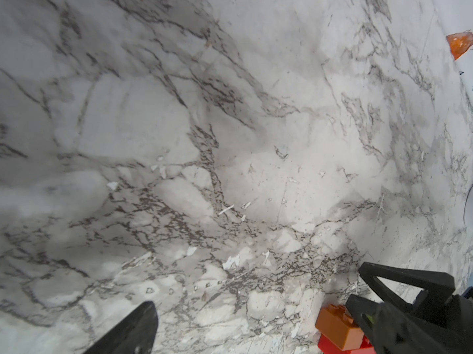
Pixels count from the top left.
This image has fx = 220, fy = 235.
<question>What's the range from the camera to the orange brick at (336, 325)?</question>
<answer>203 millimetres</answer>
<question>how wide is the orange brick at (336, 325), more than 60 millimetres? (Y/N)</question>
<answer>N</answer>
